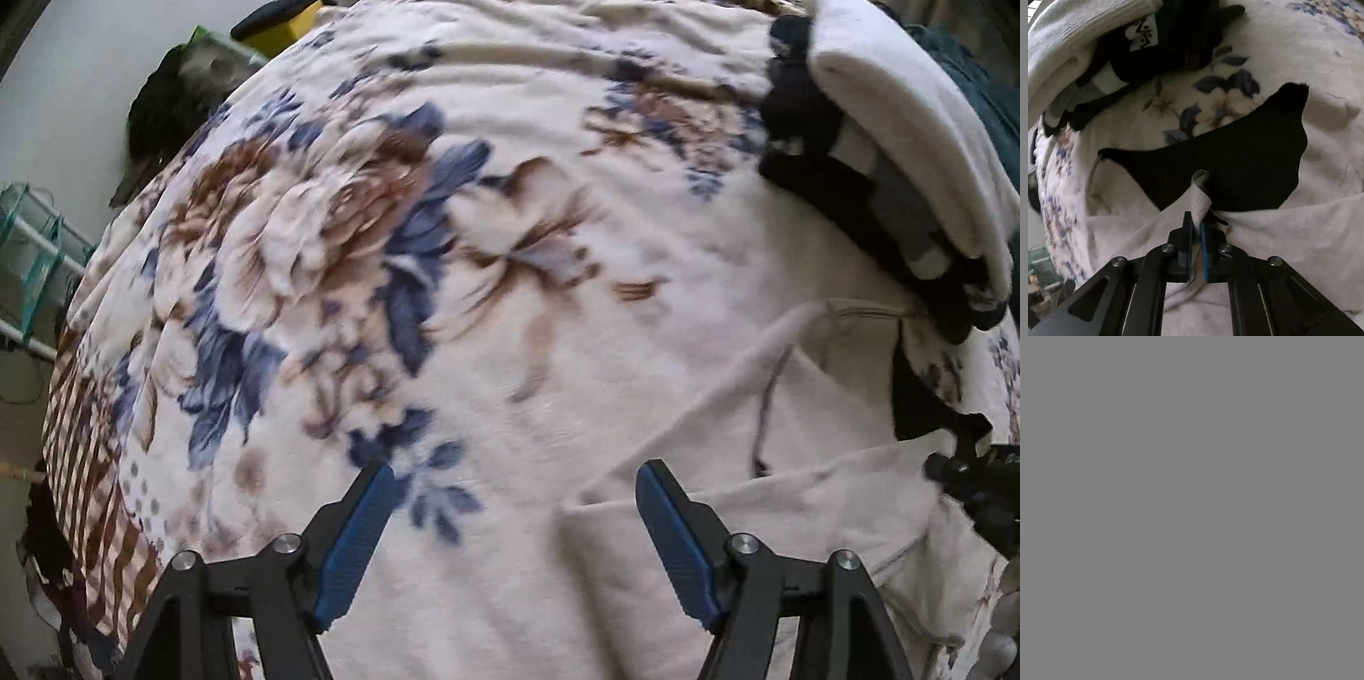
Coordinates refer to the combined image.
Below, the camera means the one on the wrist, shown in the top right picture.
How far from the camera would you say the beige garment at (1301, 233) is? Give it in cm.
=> 10.5 cm.
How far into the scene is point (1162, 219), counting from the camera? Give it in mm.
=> 155 mm.
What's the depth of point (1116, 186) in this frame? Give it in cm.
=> 19.6 cm.
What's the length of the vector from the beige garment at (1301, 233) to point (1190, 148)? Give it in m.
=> 0.128 m.
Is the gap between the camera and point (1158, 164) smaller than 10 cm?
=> No.
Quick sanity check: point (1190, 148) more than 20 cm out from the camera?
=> No.
